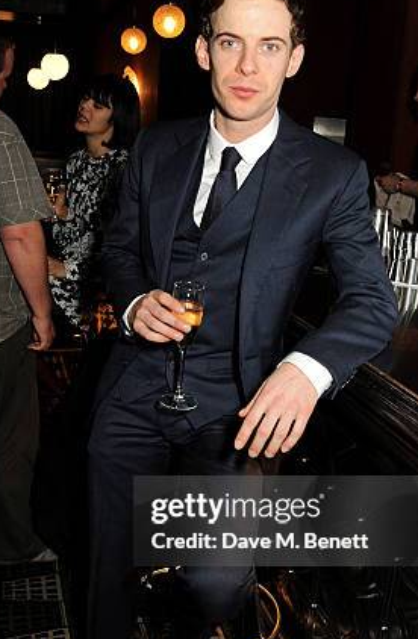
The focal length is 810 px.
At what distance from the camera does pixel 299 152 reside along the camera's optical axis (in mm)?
1886

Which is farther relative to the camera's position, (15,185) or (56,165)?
(56,165)

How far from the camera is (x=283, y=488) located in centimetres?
240

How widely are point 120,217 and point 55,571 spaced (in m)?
1.62

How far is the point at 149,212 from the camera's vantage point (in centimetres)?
193

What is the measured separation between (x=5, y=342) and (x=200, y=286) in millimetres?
1404

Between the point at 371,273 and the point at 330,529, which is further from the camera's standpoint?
the point at 330,529

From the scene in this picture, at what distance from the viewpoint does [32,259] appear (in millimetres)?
2797

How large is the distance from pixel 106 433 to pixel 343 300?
25.0 inches

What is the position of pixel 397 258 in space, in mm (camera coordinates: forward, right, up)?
(3025, 701, 227)

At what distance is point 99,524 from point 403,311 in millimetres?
1212

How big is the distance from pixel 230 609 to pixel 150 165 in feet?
3.49

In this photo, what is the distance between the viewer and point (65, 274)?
379 centimetres

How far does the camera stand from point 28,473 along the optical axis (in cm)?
308

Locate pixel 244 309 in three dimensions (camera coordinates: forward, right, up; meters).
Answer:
(1.79, 0.08, 0.02)

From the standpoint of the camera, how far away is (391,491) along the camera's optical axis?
1.83 m

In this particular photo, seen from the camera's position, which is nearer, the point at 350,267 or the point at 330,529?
the point at 350,267

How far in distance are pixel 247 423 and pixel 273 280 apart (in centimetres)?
41

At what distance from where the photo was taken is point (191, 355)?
6.24 ft

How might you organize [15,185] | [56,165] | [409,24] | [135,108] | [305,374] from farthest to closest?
[56,165], [409,24], [135,108], [15,185], [305,374]

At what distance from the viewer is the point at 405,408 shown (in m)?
1.66

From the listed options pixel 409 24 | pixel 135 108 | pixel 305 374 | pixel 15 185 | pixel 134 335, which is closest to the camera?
pixel 305 374

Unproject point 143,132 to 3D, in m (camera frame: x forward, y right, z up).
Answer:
(2.10, -0.17, 0.48)
